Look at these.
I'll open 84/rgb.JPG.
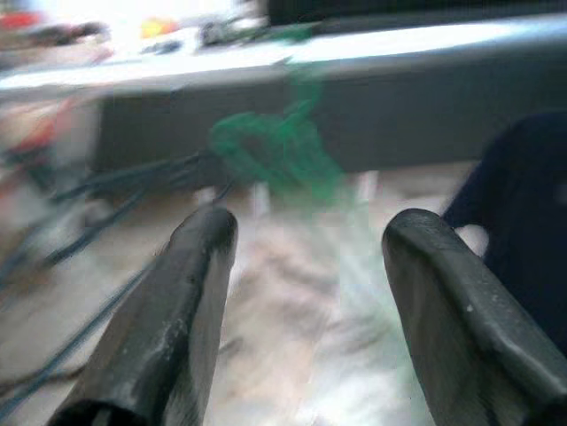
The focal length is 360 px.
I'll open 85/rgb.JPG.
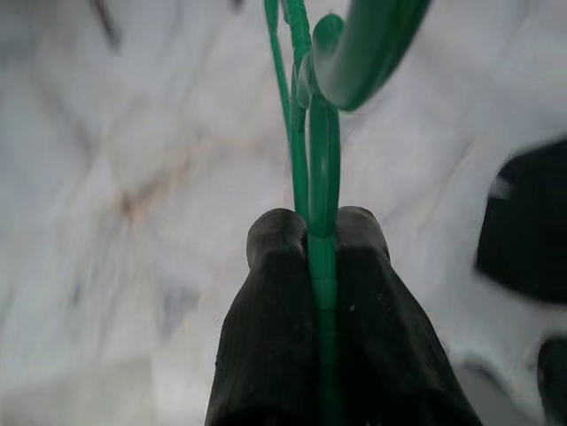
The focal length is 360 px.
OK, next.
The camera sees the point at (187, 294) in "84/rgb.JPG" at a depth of 62 millimeters.
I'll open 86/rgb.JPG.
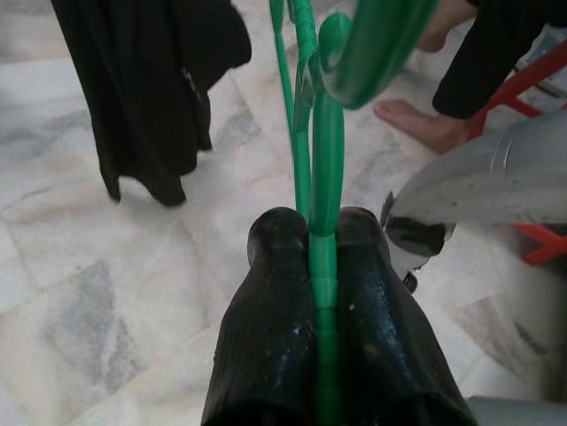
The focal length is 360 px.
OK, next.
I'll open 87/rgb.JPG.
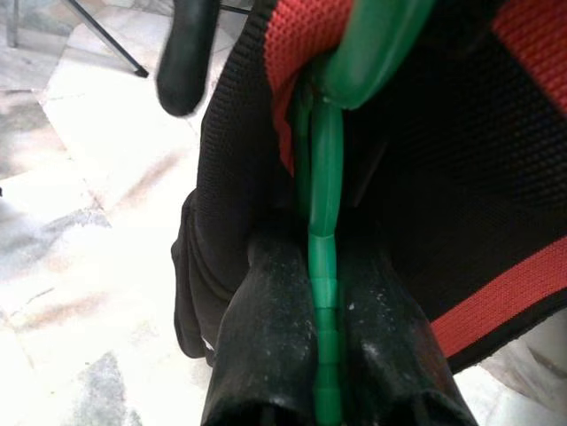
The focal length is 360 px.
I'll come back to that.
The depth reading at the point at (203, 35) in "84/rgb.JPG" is 1014 millimeters.
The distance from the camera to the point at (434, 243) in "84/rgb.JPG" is 78 millimeters.
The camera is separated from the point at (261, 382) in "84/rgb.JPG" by 842 millimeters.
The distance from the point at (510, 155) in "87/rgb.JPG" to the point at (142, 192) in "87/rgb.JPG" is 938 millimeters.
